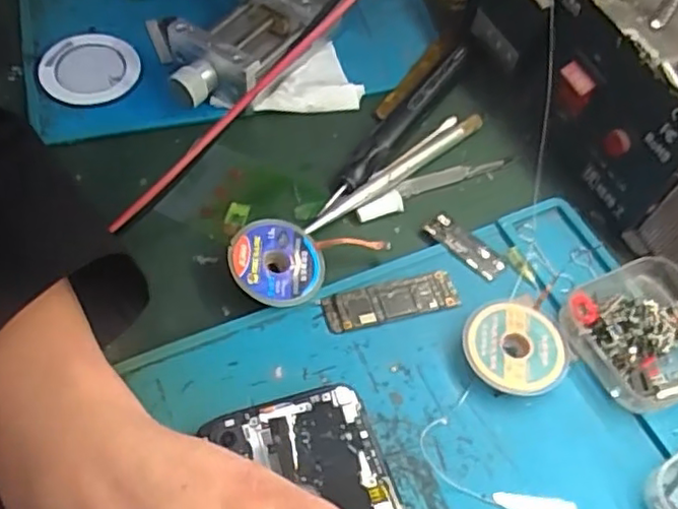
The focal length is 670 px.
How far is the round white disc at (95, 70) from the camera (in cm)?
39.1
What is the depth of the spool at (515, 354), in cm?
29.9
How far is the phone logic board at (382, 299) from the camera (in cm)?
31.5
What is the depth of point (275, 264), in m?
0.315
